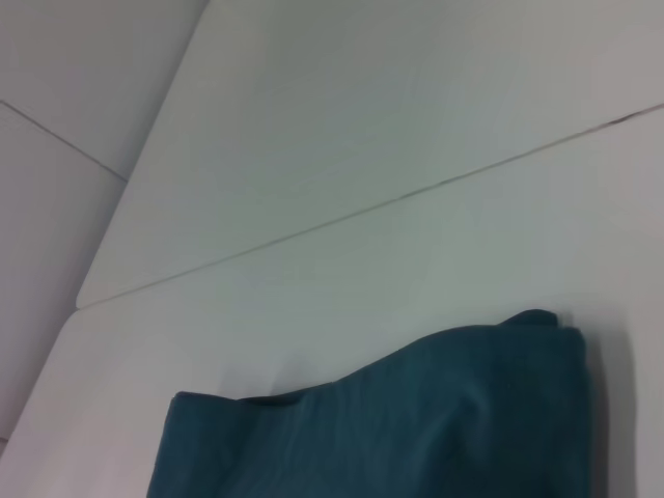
which is deeper the point at column 110, row 214 or the point at column 182, row 218
Answer: The point at column 110, row 214 sits farther back.
Depth reading at the point at column 211, row 234? No need to be exact.
Answer: I'd say 0.63m.
Check the photo: how much farther is the point at column 272, row 443 than the point at column 499, row 443? No need to be exact.
Answer: That's about 0.11m.
What's the range from the camera to the point at column 497, row 327? No need to be exact.
Answer: Depth: 0.28m.
Estimate depth: the point at column 198, row 231. No need to be exact.
Answer: Looks like 0.65m.
